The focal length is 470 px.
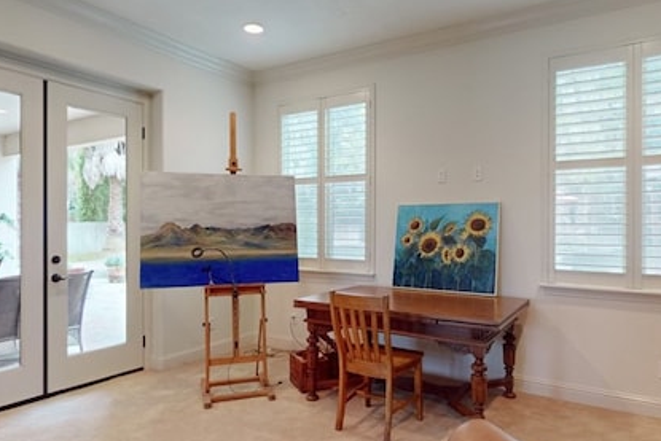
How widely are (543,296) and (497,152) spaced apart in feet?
3.86

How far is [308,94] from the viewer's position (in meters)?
4.78

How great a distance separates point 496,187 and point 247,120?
2.72 m

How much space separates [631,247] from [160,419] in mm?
3421

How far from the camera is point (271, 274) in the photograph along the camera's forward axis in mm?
3770

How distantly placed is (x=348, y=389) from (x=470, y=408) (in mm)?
862

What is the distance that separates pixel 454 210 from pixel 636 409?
1.85 metres

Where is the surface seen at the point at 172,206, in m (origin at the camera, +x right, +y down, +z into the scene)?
(-1.20, -0.11, 3.56)

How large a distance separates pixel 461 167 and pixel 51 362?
141 inches

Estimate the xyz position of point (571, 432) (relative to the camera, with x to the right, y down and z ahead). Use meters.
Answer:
(1.50, 1.32, 3.02)

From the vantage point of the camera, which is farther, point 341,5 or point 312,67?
point 312,67

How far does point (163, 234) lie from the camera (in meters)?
3.50

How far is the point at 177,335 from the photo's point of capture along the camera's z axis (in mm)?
4357

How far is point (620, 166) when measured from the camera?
132 inches

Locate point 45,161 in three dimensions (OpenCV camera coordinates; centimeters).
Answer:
(-215, -45, 351)

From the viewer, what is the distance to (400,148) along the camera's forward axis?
426 cm

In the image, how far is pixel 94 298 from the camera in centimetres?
391

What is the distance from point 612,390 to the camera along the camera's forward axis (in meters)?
3.38

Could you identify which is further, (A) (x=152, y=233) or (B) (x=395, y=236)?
(B) (x=395, y=236)

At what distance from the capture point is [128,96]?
410cm
